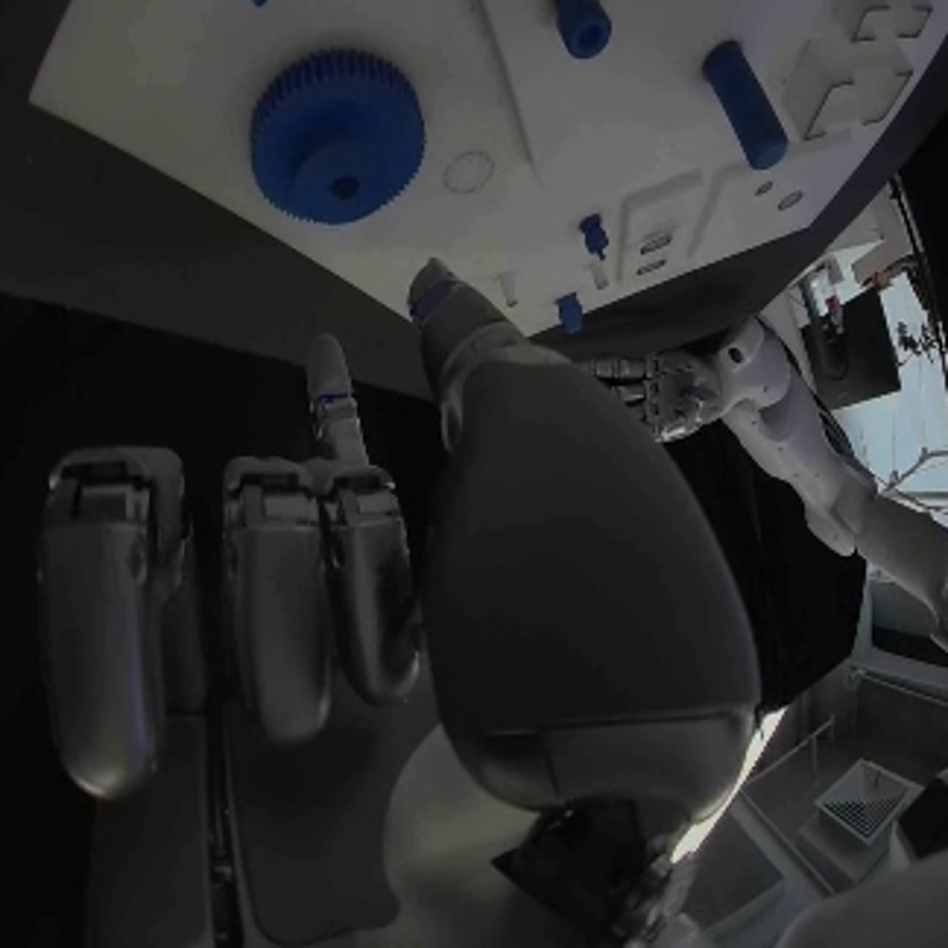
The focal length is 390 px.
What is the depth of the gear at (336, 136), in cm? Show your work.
Actual span ≈ 5.0 cm
Edge pixels: (336, 51), (336, 223)
Apparent span = 223 - 51 = 172 px
Distance = focal length × actual span / apparent span = 390 × 5.0 / 172 = 11.3 cm
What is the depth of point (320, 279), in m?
0.214
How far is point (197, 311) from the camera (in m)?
0.206
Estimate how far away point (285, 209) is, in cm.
12.8
